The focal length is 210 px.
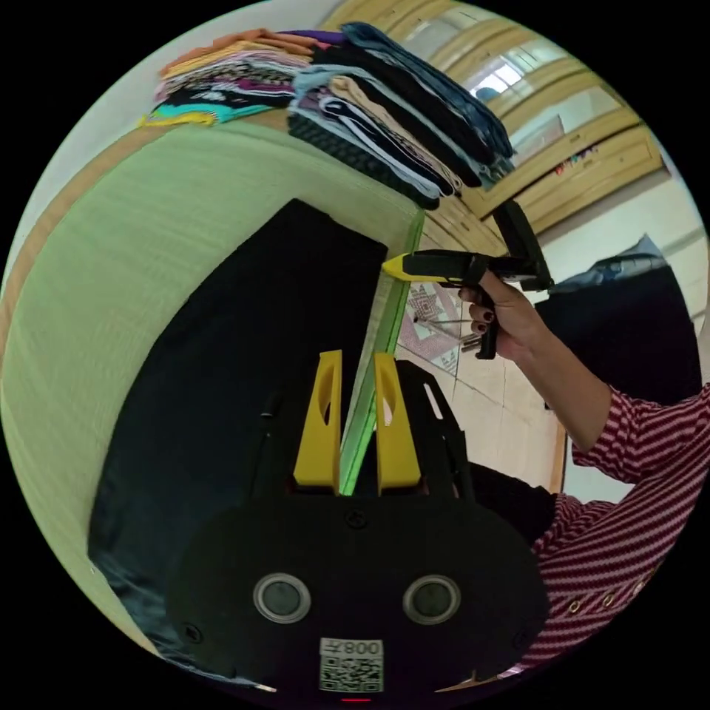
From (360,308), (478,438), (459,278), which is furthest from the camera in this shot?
(478,438)

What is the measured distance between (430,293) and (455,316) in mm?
238

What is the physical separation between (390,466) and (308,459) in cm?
2.9

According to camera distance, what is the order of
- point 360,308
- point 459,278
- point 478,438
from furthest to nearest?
point 478,438
point 360,308
point 459,278

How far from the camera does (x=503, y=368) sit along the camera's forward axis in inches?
58.23

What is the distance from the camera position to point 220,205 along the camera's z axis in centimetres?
19.9

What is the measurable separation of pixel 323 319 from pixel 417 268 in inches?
4.48

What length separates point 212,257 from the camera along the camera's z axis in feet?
0.617

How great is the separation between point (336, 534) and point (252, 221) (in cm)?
31.7

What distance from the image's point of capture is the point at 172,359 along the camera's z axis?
0.501 ft

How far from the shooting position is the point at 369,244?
27.6 cm

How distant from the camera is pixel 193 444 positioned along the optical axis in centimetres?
14.6

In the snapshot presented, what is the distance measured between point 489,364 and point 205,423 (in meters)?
1.643

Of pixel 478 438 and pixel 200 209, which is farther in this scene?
pixel 478 438

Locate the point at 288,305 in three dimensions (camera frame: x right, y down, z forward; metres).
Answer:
(-0.075, -0.061, 0.213)

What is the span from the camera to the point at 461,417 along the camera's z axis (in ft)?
3.642

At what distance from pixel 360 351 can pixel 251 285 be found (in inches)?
5.65

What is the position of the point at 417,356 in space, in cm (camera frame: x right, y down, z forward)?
(28.9, -2.9, 97.1)

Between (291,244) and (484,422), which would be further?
(484,422)

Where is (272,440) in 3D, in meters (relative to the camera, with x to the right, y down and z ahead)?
(-0.032, 0.030, 0.072)

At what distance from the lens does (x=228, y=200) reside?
20.4cm

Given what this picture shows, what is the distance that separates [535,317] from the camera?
16.3cm
